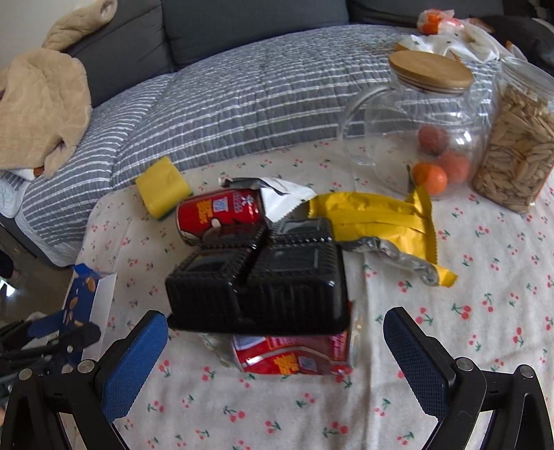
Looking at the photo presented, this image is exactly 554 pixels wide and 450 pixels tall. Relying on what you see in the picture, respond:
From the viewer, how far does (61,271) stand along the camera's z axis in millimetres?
785

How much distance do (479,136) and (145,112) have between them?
672 mm

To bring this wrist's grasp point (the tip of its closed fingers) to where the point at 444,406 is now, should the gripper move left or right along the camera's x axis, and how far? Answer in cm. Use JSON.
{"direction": "right", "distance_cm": 4.9}

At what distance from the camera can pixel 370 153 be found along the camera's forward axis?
0.786ft

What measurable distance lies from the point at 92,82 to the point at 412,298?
109.4cm

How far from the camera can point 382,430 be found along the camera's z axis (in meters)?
0.12

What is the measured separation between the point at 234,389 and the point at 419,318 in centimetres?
15.4

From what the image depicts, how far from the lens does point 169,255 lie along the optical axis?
0.27 metres

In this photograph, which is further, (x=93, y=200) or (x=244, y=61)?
(x=244, y=61)

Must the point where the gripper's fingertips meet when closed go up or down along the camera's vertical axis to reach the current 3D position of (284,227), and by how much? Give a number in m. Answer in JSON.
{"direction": "up", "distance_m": 0.040}

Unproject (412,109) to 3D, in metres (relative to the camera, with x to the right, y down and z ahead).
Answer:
(0.116, -0.107, 0.180)

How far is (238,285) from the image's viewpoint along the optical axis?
0.438 ft

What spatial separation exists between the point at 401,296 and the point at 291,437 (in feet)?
0.45

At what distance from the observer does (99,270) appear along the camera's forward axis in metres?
0.28

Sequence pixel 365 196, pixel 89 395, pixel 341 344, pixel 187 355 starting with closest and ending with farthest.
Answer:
pixel 89 395 < pixel 341 344 < pixel 187 355 < pixel 365 196

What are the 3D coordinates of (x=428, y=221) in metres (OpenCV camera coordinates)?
(0.133, -0.010, 0.196)

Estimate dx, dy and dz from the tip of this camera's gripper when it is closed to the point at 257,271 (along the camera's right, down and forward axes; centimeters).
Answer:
(-1.2, -1.6, 0.5)

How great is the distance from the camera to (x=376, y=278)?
0.20 m

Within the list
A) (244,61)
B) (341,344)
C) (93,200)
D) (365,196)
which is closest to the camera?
(341,344)

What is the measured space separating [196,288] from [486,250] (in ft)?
0.80

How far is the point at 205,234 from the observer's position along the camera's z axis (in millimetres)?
226

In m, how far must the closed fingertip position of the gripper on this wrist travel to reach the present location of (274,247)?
0.04

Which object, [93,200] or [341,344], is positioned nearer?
[341,344]

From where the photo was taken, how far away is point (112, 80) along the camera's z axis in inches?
25.40

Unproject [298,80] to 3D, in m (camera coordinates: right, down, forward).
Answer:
(0.030, -0.219, 0.319)

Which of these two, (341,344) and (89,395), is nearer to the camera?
(89,395)

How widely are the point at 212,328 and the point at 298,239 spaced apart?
7.9 cm
